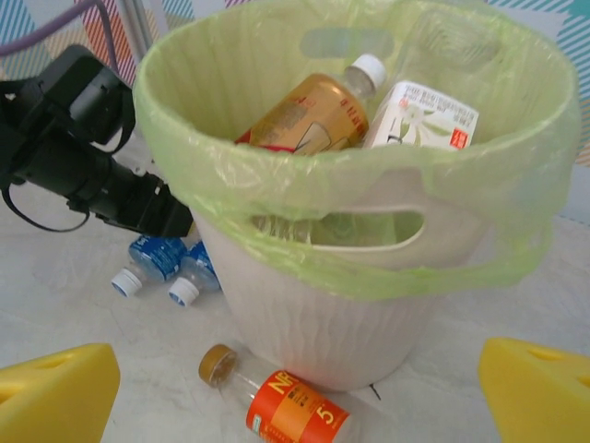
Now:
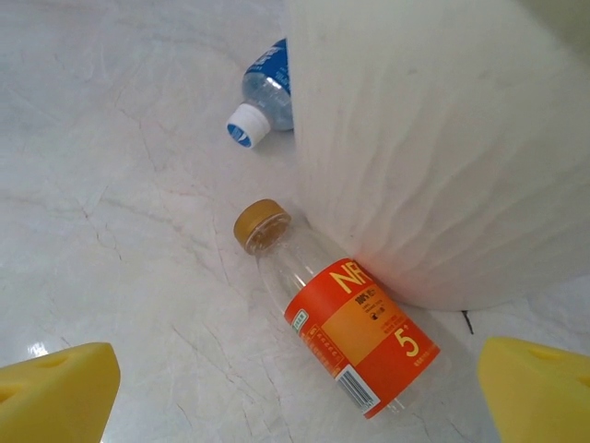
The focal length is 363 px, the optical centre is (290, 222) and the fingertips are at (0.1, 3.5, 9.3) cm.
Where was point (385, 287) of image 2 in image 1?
[310, 383]
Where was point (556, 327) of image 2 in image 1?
[432, 377]
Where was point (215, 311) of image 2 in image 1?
[196, 441]
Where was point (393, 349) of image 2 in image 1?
[317, 422]
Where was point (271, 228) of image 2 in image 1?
[225, 364]
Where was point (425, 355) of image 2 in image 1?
[338, 420]
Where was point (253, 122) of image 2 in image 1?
[185, 289]
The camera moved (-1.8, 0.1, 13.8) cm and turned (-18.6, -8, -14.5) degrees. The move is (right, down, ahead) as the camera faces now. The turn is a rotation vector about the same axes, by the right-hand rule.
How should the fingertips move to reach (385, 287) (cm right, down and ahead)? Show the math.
Match in image 1: (310, 383)
Lens distortion: small
Without the rotation = (310, 383) rotated by (18.6, 8, 14.5) degrees = (334, 264)
Parallax in x = 334 - 385 = -51 px
Pixels from centre = 334 - 290 = 44 px
Depth = (focal length · move right - pixels from centre · move ahead) / parallax = (363 · (-1.8) - 44 · 13.8) / (-51) = (-653.4 - 607.2) / (-51) = -1260.6 / (-51) = 24.7 cm
Right of the camera = (x - centre x) · depth / focal length = (385 - 290) · 24.7 / 363 = 6.5 cm
Down from the camera = (y - centre y) · depth / focal length = (287 - 222) · 24.7 / 363 = 4.4 cm
From the fingertips = (right, down, depth) - fingertips = (6.5, 4.4, 24.7) - (0.1, 3.5, 9.3) = (6.4, 0.9, 15.4) cm
Is that point where the fingertips would close? no
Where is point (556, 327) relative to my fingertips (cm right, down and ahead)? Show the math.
Match in image 1: (432, 377)
Lens distortion: small
Without the rotation = (432, 377) rotated by (18.6, 8, 14.5) degrees = (449, 291)
Parallax in x = 449 - 556 = -107 px
Pixels from centre = 449 - 290 = 159 px
Depth = (focal length · move right - pixels from centre · move ahead) / parallax = (363 · (-1.8) - 159 · 13.8) / (-107) = (-653.4 - 2194.2) / (-107) = -2847.6 / (-107) = 26.6 cm
Right of the camera ≈ 19.7 cm
Down from the camera ≈ 7.7 cm
From the fingertips = (right, down, depth) - fingertips = (19.7, 7.7, 26.6) - (0.1, 3.5, 9.3) = (19.6, 4.2, 17.3) cm
Is that point where the fingertips would close? no
